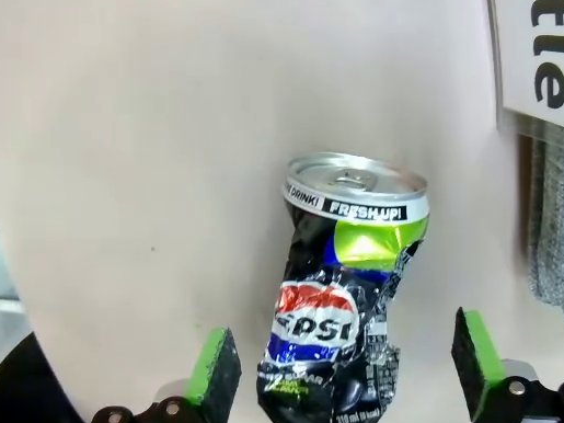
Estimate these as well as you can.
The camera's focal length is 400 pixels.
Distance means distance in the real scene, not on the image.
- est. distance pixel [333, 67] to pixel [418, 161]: 5.5 centimetres.
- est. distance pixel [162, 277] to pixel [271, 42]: 13.5 centimetres.
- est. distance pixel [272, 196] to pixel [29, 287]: 18.9 centimetres.
